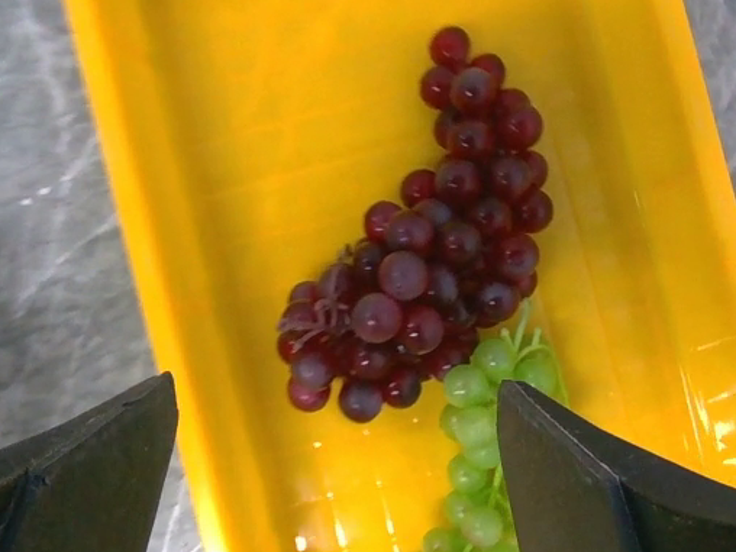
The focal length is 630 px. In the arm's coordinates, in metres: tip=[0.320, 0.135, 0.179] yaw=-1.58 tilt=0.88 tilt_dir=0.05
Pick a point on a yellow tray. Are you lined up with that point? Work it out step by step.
Yellow tray: at (254, 65)
Spot straight below the gripper: (372, 359)
Error right in the image ≈ -0.063 m
Error up in the image ≈ 0.145 m
Image right, in the arm's axes = (cos(yaw), sin(yaw)) = (cos(-1.58), sin(-1.58)) = (-0.009, -1.000)
Image up, in the arm's axes = (-sin(yaw), cos(yaw)) = (1.000, -0.009)
Move = error right × image right + error up × image up = -0.063 × (-0.009, -1.000) + 0.145 × (1.000, -0.009) = (0.146, 0.062) m
New position = tip + move = (0.320, 0.135) + (0.146, 0.062) = (0.466, 0.197) m
Distance to move = √(0.146² + 0.062²) = 0.159 m
Lined up (within 0.02 m)? 0.159 ≥ 0.02, so no
